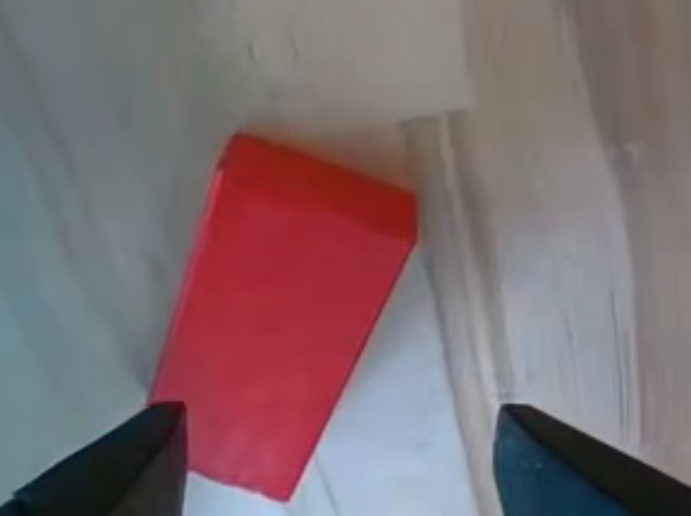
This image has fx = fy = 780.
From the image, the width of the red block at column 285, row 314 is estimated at 1.2 in.
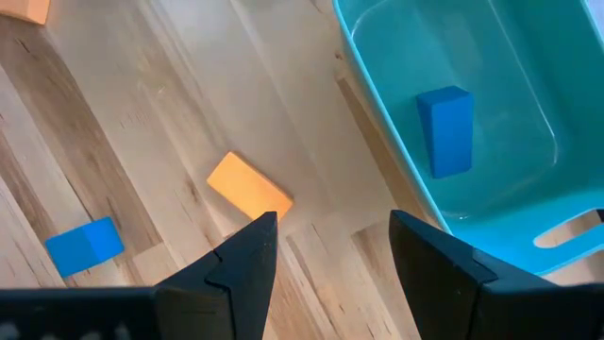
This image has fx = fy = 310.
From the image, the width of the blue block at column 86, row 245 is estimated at 1.2 in.
